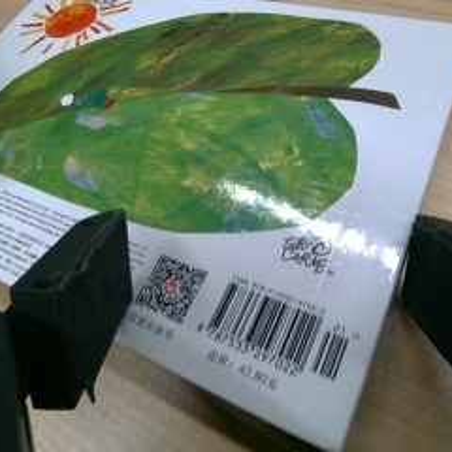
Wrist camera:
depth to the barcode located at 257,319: 9 cm
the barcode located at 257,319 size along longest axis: 2 cm
